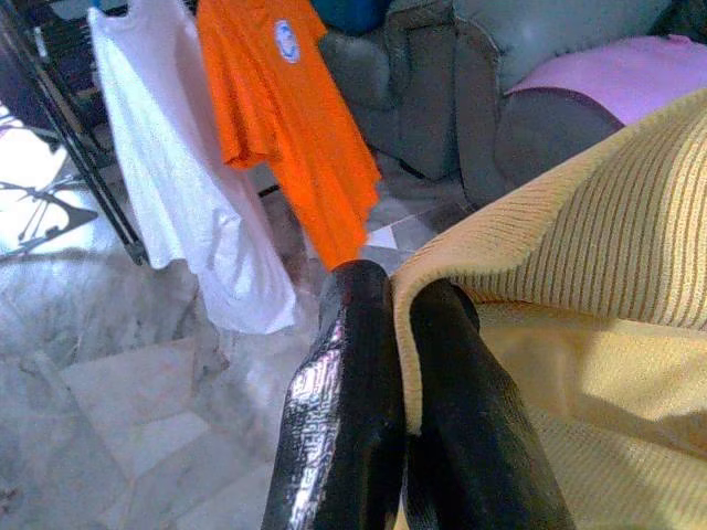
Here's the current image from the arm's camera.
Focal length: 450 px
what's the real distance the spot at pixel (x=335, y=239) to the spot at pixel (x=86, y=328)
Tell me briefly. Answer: About 70.6cm, straight-line.
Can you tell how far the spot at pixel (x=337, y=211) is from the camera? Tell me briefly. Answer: 94.4cm.
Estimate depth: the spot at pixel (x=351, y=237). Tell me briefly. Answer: Depth: 100.1cm.
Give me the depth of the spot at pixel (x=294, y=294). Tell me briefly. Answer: I'd estimate 104.9cm.
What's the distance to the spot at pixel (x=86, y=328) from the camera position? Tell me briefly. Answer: I'd say 114.9cm.
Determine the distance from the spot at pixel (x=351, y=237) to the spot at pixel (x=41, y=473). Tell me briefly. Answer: The distance is about 78.4cm.
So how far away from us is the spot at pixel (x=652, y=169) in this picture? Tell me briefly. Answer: Estimated at 7.8cm.
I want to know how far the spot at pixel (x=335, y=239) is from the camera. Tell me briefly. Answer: Estimated at 96.9cm.
